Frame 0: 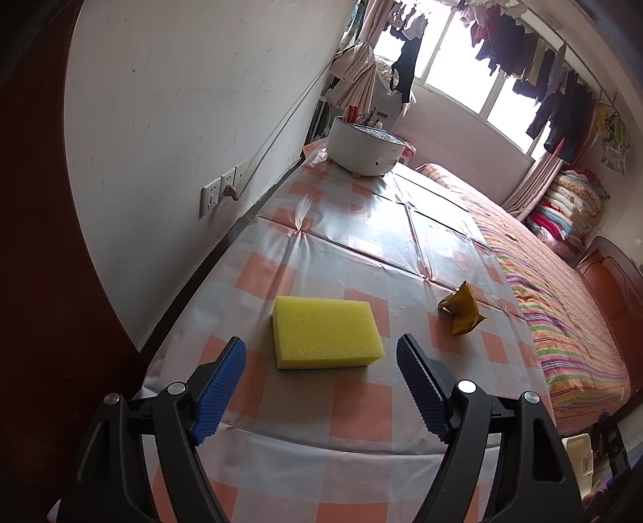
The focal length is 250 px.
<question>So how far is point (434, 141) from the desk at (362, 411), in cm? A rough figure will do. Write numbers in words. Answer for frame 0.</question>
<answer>Two hundred seventy-two centimetres</answer>
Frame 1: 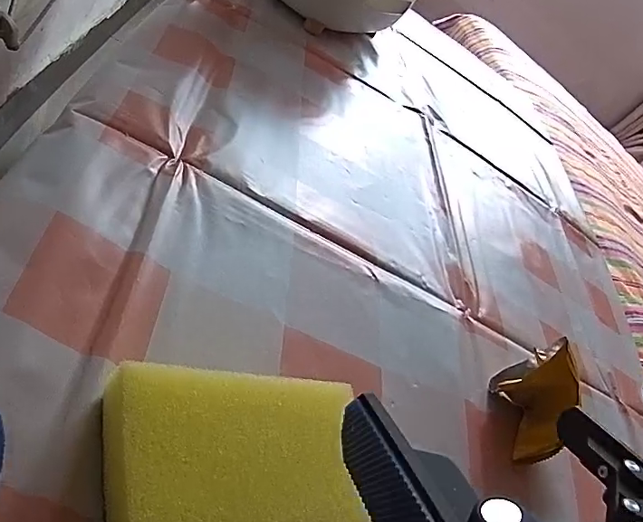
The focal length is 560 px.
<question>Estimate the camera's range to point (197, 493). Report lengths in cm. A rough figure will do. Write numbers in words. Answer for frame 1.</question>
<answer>Fifteen centimetres</answer>
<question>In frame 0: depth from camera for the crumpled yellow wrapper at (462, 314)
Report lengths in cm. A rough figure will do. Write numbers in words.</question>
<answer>Twenty-eight centimetres</answer>
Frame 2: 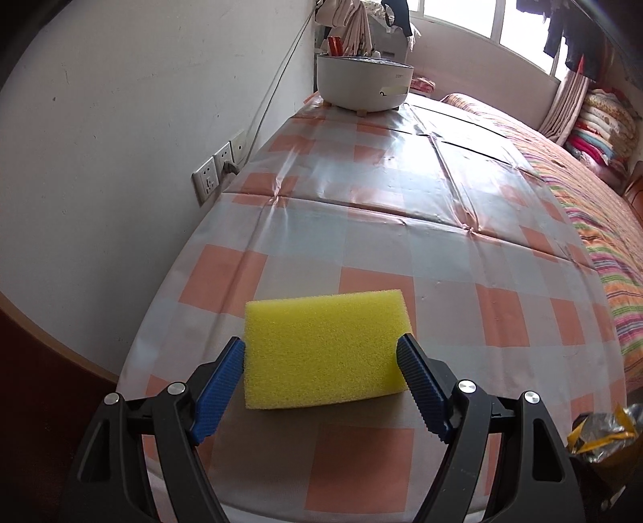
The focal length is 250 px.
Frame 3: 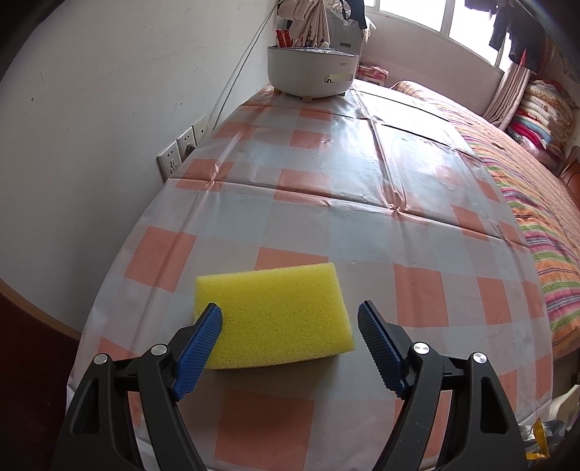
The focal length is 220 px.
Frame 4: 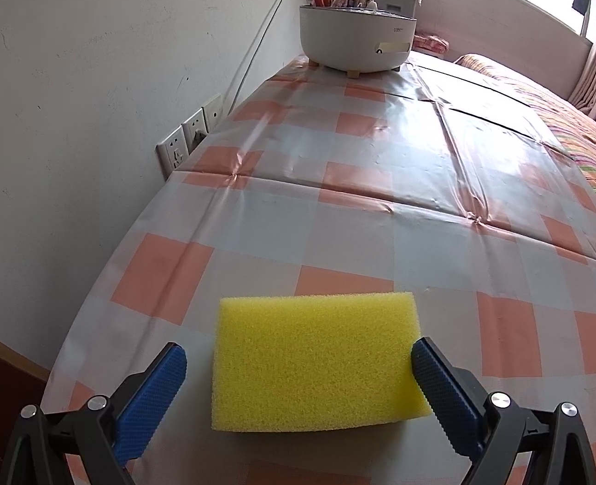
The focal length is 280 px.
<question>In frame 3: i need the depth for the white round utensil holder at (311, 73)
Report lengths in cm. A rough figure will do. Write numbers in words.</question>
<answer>Thirty-four centimetres</answer>
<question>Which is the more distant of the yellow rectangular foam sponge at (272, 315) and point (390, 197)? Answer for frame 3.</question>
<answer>Point (390, 197)</answer>
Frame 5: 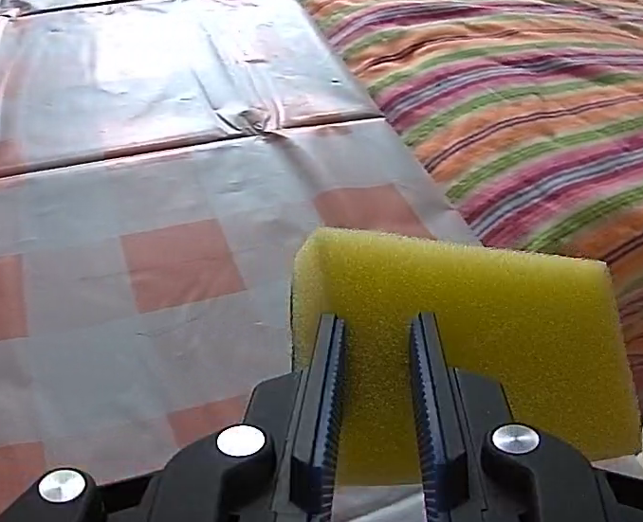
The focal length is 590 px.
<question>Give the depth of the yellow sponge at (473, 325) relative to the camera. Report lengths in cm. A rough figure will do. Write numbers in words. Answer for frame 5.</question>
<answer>Fourteen centimetres</answer>
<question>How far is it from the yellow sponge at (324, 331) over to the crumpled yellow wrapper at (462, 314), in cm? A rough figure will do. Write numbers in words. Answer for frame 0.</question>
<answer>Twenty centimetres</answer>
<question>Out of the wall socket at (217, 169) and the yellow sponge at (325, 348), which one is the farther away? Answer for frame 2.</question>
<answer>The wall socket</answer>
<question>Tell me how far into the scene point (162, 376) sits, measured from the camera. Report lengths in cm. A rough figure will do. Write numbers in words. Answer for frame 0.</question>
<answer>Fifteen centimetres</answer>
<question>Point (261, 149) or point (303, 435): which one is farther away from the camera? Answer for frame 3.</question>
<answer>Point (261, 149)</answer>
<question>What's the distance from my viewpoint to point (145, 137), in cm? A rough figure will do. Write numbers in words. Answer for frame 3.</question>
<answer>Thirty-eight centimetres</answer>
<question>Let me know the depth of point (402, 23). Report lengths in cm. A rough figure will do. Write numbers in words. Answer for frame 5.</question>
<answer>Fifty-three centimetres</answer>
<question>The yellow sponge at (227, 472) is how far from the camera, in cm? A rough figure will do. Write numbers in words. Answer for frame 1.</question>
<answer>Fifteen centimetres</answer>
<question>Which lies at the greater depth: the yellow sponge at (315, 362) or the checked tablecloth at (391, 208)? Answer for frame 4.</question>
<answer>The checked tablecloth</answer>
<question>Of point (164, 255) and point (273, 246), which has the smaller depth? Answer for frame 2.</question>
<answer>Point (273, 246)</answer>
